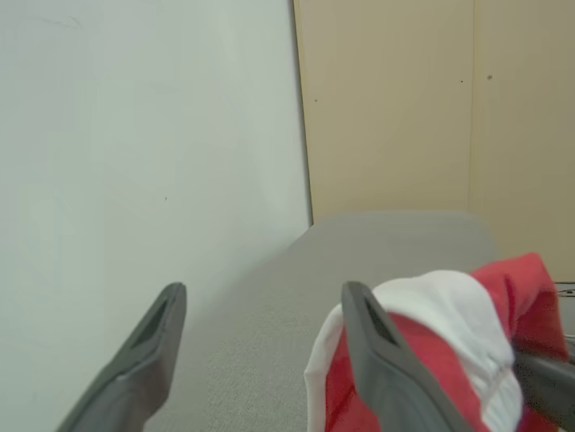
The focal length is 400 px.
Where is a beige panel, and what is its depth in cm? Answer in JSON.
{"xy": [467, 97], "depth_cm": 116.7}
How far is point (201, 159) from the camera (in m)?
0.89
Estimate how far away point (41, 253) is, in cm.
54.4
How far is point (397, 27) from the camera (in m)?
1.14
